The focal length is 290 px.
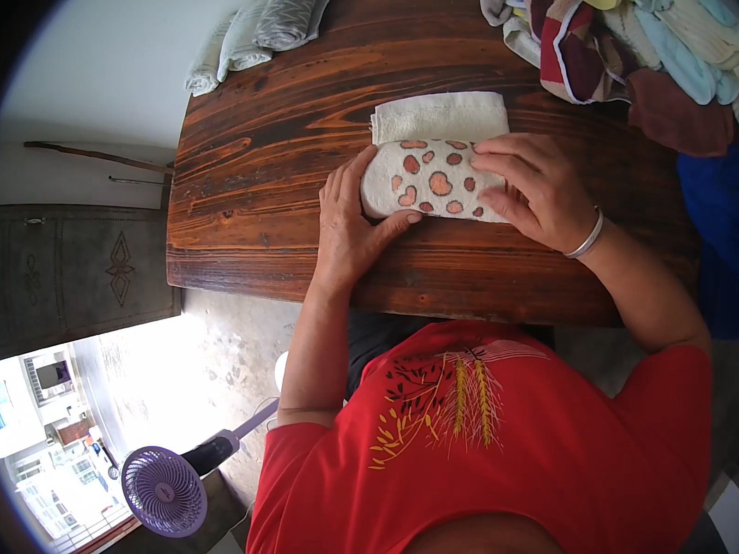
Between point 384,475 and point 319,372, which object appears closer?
point 384,475

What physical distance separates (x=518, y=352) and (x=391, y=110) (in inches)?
12.32

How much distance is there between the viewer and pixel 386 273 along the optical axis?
1.102ft

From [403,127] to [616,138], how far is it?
0.277m

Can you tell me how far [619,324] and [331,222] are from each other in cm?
36.0

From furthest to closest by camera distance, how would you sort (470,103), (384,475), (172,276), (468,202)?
(172,276) → (470,103) → (468,202) → (384,475)

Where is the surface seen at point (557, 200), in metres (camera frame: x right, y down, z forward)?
(0.152, -0.065, 0.190)

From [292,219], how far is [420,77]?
0.257 metres

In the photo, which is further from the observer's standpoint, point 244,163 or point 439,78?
point 244,163

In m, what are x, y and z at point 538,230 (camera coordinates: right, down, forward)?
(0.148, -0.043, 0.219)

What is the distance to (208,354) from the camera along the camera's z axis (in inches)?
65.24

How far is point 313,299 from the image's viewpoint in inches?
12.58

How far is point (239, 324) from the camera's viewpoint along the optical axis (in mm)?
1460

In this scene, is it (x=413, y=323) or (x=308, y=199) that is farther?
(x=413, y=323)

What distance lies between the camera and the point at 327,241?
0.298 m

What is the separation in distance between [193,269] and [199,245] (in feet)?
0.158

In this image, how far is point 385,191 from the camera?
0.886ft

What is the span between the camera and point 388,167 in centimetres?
26.3

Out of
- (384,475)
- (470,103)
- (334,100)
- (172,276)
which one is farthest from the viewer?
(172,276)

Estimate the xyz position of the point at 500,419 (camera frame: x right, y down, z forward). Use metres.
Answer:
(0.107, 0.120, 0.198)

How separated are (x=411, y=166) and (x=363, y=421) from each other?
0.785 ft

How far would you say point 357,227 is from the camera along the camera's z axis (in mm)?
289

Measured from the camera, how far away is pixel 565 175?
19.1cm
